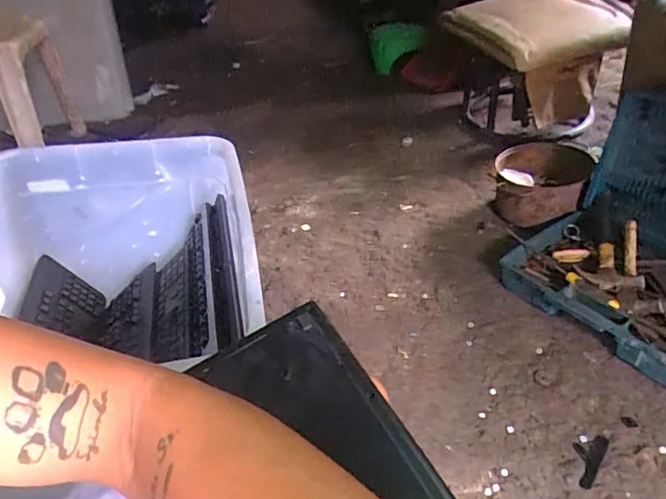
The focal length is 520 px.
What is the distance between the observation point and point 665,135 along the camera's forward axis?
40.76 inches

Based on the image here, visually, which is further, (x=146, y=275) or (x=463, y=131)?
(x=463, y=131)

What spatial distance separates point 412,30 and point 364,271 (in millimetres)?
666

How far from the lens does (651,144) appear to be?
105.3cm

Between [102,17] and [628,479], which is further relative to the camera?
[102,17]

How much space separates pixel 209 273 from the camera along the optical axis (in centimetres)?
83.1

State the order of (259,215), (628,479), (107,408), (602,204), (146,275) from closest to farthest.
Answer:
(107,408) < (628,479) < (146,275) < (602,204) < (259,215)

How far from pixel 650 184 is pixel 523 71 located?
426 millimetres

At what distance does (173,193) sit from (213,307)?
10.53 inches

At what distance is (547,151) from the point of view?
1.284 meters

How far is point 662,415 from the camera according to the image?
2.816ft

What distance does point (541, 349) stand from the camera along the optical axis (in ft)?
3.298

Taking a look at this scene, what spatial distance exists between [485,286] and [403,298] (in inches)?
7.00

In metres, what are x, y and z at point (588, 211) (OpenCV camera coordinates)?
(0.568, -0.085, 1.165)

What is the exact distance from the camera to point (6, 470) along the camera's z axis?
23.8 centimetres

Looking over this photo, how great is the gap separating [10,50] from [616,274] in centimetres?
131.6

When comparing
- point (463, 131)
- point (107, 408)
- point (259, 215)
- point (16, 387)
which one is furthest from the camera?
point (463, 131)

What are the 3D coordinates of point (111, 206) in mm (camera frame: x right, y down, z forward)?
(-401, -79, 945)

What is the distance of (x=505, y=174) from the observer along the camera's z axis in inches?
49.33

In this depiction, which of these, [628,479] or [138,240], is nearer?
[628,479]

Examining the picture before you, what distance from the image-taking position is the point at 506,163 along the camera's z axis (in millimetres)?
1310

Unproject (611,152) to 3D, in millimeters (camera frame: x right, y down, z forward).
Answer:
(579, -201, 1090)

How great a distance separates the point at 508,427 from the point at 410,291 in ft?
1.184
